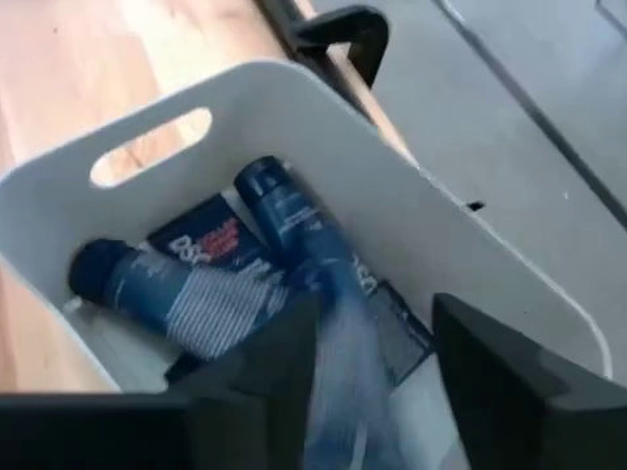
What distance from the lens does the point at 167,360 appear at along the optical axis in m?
0.201

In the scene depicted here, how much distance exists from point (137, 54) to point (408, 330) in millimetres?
264

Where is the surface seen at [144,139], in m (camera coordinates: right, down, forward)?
(-0.102, -0.058, 0.262)

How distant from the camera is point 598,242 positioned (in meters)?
1.274

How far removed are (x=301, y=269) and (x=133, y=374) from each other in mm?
90

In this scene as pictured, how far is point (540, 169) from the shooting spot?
1.388 metres

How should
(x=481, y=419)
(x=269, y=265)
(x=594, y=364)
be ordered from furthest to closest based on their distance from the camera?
(x=269, y=265), (x=594, y=364), (x=481, y=419)

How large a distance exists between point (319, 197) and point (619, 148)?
1.746m

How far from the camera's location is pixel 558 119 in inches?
60.38

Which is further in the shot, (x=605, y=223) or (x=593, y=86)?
(x=593, y=86)

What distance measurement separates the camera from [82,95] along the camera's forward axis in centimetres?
27.9

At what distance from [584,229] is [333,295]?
4.573 ft

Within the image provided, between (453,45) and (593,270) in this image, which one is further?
(453,45)

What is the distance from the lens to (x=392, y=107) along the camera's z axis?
1.410m

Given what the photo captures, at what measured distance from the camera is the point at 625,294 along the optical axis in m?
1.189

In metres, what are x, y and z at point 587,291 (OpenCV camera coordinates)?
(0.792, 0.164, 1.173)

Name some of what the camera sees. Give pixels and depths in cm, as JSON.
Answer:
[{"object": "blurred navy tube", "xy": [342, 345], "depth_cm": 17.9}]

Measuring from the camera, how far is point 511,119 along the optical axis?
1489 millimetres
